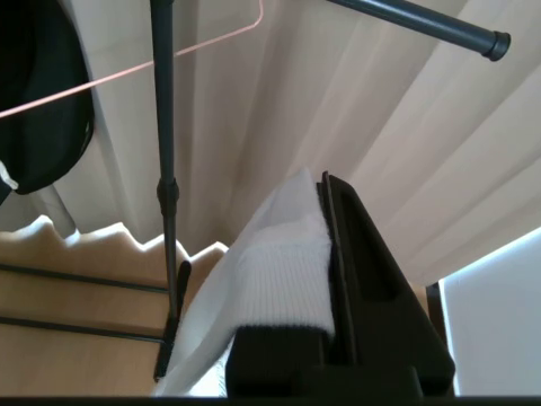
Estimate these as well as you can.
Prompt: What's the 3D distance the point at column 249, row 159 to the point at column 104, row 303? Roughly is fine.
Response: Around 746mm.

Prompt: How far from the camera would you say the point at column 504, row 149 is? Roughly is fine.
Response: Around 780mm.

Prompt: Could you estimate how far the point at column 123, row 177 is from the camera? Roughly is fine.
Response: Around 987mm.

